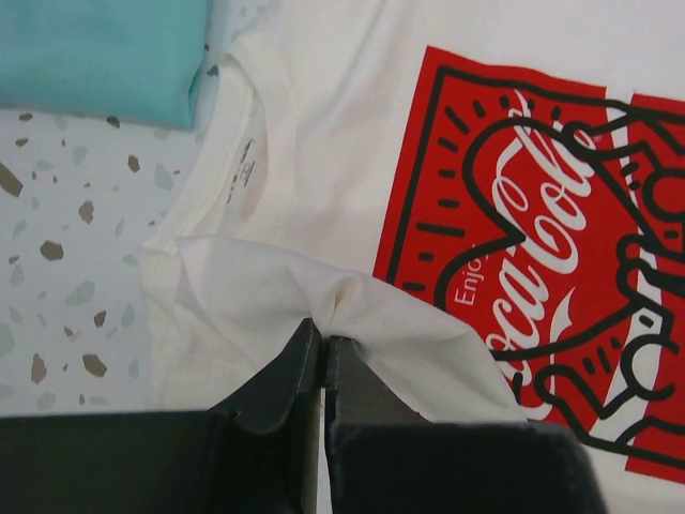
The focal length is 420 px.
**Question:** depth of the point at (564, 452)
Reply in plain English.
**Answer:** Approximately 3.2 cm.

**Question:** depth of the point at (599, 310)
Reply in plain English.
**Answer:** Approximately 28.0 cm.

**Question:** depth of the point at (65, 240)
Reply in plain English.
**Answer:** Approximately 31.0 cm.

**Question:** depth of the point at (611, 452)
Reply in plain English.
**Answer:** Approximately 27.1 cm.

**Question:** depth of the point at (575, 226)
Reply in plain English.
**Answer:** Approximately 28.8 cm.

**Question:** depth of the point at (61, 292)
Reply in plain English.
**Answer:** Approximately 30.6 cm.

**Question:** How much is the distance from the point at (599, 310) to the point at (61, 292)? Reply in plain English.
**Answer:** About 38.4 cm, straight-line.

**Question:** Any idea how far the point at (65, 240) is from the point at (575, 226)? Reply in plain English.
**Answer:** Close to 37.1 cm.

